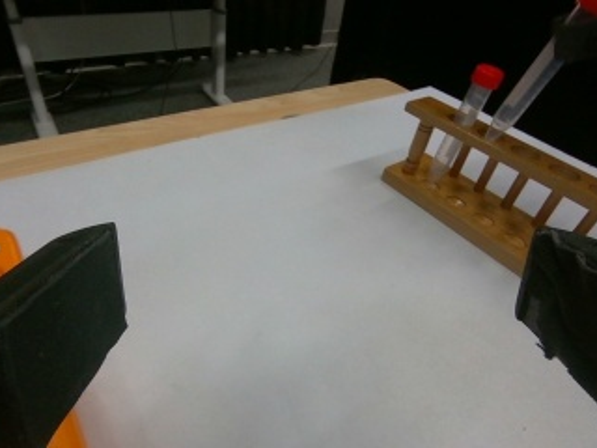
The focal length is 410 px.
(1) What's the spatial distance between the point at x=310, y=180 and the wooden rack at x=502, y=200?
[A] 13.3 in [B] 7.1 in
Solution: B
(2) Depth-wise, the tube at x=528, y=90 or the wooden rack at x=502, y=200: which comes first?
[A] the tube [B] the wooden rack
Solution: A
(3) I need the depth offset of the point at x=282, y=116 relative to the point at x=310, y=180, please.
[A] 5.6 in [B] 4.0 in
Solution: A
(4) Say how far the point at x=321, y=340 is from the tube at x=528, y=90.
[A] 9.2 in [B] 33.5 in [C] 63.8 in [D] 17.6 in
Solution: A
(5) Which object has the greater depth, the point at x=230, y=217 or the point at x=430, y=325?
[A] the point at x=430, y=325 [B] the point at x=230, y=217
Solution: B
(6) If I'm looking through this camera, how far away is the point at x=321, y=340?
[A] 21.2 in [B] 5.1 in [C] 10.3 in [D] 43.3 in
Solution: C
(7) Camera-to-point at x=176, y=385 range?
[A] 8.9 in [B] 6.2 in
Solution: A
(8) distance from camera to the point at x=200, y=331?
[A] 44.5 in [B] 10.0 in [C] 21.1 in
Solution: B
